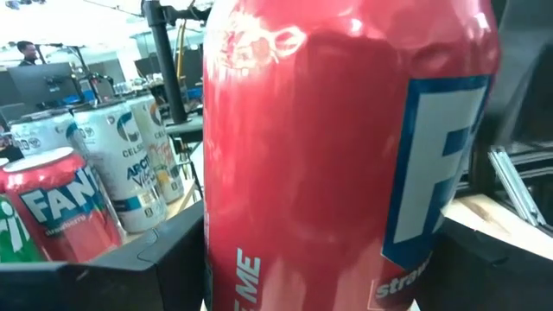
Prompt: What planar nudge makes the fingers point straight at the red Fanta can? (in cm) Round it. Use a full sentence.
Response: In the wrist camera view, aligning the jaws with the red Fanta can takes a move of 0 cm right and 4 cm up.

